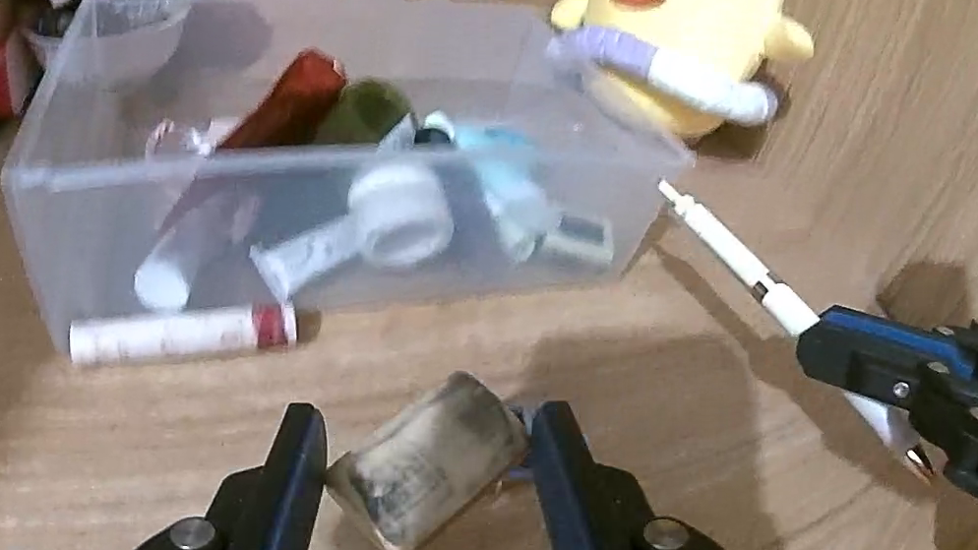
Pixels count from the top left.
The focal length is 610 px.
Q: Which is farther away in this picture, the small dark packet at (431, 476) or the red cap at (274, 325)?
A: red cap
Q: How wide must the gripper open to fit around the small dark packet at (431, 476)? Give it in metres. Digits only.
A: 0.024
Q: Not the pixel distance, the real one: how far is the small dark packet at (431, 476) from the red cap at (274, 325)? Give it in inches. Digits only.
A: 4.4
